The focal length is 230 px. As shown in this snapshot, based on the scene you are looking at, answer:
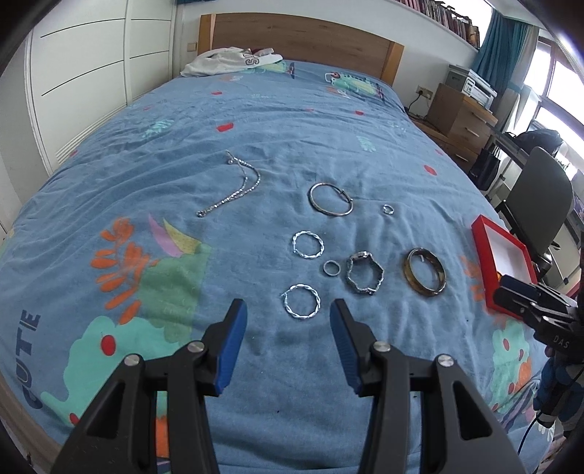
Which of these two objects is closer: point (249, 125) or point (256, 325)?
point (256, 325)

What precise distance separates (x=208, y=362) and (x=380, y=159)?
51.9cm

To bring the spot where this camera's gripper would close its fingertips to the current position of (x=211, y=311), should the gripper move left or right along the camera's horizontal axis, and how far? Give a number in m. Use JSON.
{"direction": "left", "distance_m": 0.076}

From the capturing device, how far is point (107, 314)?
0.18 metres

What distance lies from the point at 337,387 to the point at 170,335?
16.6 cm

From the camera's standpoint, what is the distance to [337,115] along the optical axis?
2.056 feet

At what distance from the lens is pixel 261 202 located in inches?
11.86

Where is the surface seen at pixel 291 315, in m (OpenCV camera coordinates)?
(0.002, 0.070, 0.218)

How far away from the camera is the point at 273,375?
17.8 cm

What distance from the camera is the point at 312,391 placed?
17.1cm

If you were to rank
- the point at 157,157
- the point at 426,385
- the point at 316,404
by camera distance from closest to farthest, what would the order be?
the point at 426,385 < the point at 316,404 < the point at 157,157

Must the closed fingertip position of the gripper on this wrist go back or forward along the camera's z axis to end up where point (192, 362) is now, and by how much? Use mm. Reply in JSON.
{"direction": "back", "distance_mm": 65}

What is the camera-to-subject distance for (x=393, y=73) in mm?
1227

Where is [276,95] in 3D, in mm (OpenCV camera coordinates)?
(-47, -548, 687)

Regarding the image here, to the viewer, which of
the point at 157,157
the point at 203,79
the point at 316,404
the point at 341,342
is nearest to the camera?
the point at 341,342

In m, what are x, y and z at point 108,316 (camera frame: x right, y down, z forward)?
(-0.195, 0.077, 0.176)

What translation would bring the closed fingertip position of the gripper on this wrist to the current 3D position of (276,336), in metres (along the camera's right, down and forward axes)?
(-0.012, 0.052, 0.071)

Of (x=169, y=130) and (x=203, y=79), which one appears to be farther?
(x=203, y=79)

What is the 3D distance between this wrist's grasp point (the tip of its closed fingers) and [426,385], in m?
0.09

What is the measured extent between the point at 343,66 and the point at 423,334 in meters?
1.79

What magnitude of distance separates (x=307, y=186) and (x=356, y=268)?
0.15 meters

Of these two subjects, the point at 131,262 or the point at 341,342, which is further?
the point at 131,262

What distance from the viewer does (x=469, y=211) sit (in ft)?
1.35

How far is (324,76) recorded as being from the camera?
1.03m

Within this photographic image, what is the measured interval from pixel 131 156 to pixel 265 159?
27.5 cm

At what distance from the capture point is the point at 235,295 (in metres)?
0.22

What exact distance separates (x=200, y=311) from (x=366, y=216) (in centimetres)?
25.4
